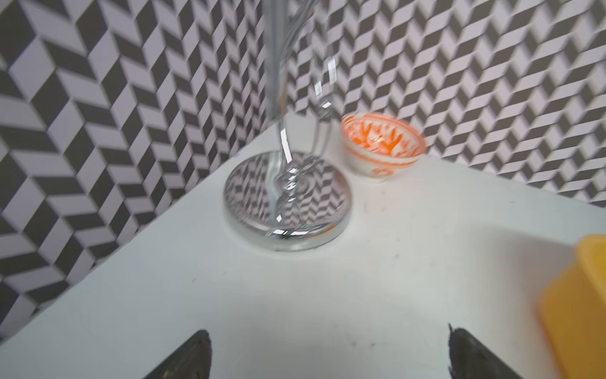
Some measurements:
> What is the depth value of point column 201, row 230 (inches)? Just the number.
10.3
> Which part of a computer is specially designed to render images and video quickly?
The graphics processor (GPU)
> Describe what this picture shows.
A shiny metal stand with a round base and an orange-and-white bowl sit on a white surface in a corner with patterned walls, with part of a yellow object at the right edge.
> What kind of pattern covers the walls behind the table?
A zigzag geometric pattern
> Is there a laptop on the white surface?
No, there is no laptop in view.
